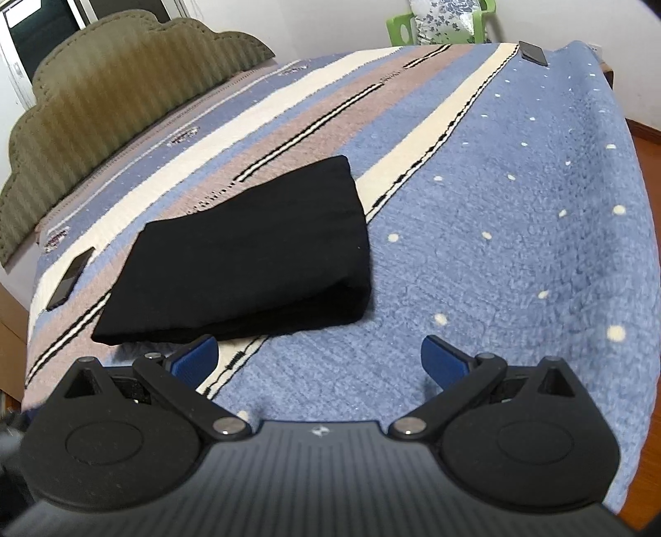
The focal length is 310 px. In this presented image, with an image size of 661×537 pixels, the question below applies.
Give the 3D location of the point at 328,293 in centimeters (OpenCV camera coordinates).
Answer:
(0.5, 1.8, 19.4)

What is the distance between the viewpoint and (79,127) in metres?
1.13

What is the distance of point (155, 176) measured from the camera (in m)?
0.66

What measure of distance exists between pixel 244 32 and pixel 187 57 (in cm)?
49.6

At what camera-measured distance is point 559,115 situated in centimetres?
31.1

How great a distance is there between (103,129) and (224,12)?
3.659 ft

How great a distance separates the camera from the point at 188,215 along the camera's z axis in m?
0.35

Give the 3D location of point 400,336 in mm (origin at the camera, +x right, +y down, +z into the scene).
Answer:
(52, 47, 191)

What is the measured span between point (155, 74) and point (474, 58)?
1631 mm

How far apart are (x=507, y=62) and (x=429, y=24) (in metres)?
0.93

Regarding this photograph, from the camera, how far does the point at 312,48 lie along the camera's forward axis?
1858 millimetres

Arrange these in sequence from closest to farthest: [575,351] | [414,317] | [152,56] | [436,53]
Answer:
[575,351]
[414,317]
[436,53]
[152,56]

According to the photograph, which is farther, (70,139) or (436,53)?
(70,139)

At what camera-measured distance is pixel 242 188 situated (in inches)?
16.61

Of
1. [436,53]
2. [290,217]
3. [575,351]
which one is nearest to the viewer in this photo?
[575,351]

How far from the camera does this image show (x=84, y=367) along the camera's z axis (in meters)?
0.07

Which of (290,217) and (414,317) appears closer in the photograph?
(414,317)

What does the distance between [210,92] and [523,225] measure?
5.735ft

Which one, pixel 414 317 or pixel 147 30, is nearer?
pixel 414 317

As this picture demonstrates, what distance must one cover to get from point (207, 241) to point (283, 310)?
13.7 centimetres

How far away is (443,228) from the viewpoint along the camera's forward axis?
24.3cm

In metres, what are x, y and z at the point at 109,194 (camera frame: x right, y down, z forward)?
(-0.637, -0.209, 0.753)

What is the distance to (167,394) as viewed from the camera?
6.6 centimetres
